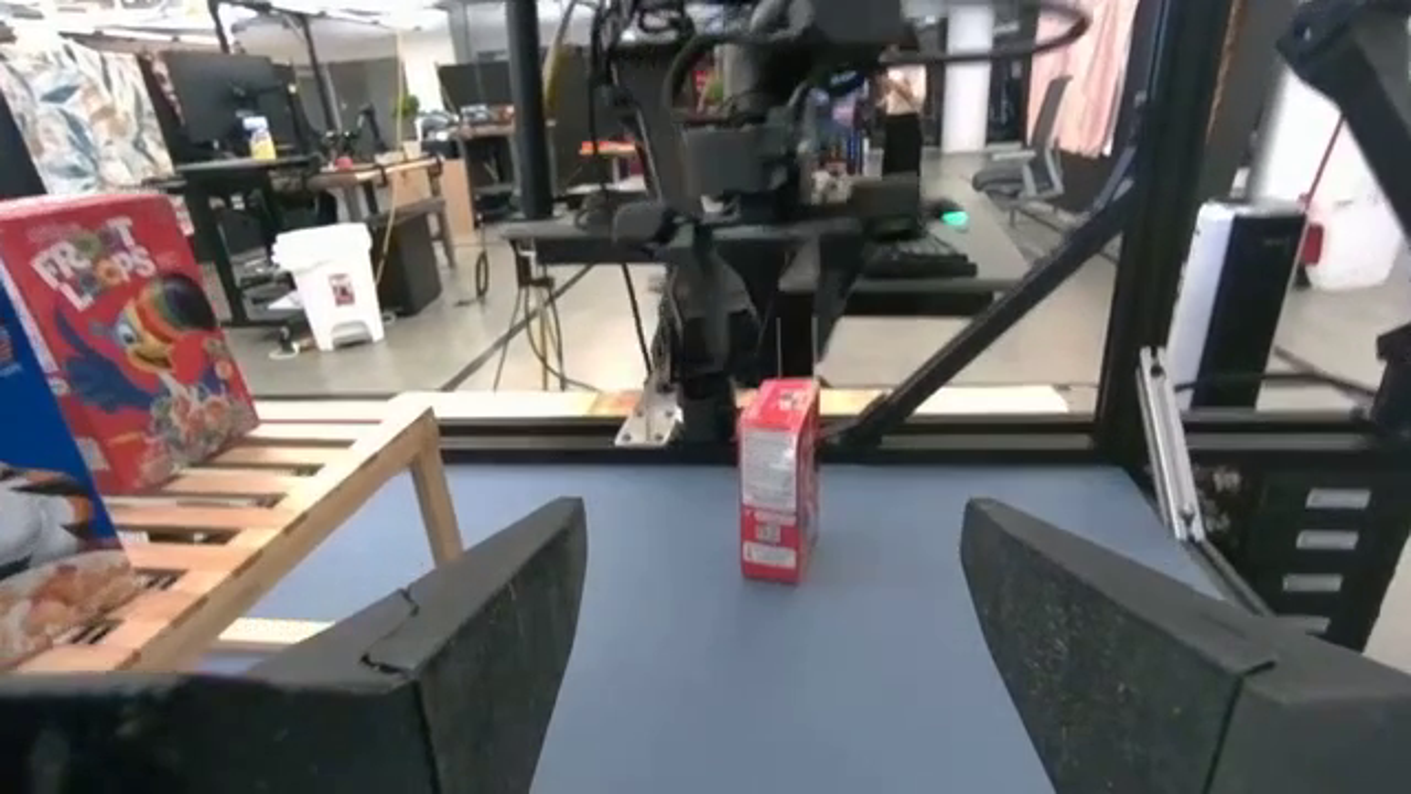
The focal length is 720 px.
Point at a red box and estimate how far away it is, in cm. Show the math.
Location: (781, 415)
Endpoints: (779, 380), (779, 581)
Size in pixels = 581 - 380 = 201 px
Physical size ≈ 13.7 cm
Distance = focal length · physical size / size in pixels = 720 · 13.7 / 201 = 49.1 cm
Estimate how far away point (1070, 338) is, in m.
3.06
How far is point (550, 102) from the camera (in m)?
1.11
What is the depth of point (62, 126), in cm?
452.6
